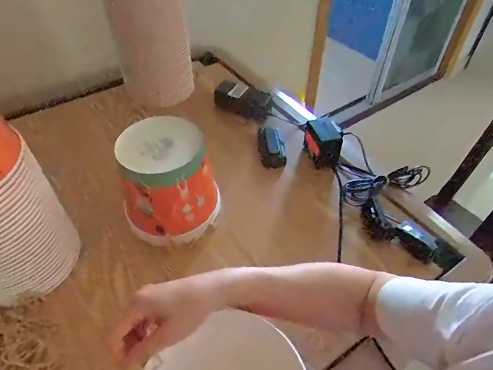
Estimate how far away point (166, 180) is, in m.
0.524
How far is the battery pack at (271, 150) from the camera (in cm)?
76.8
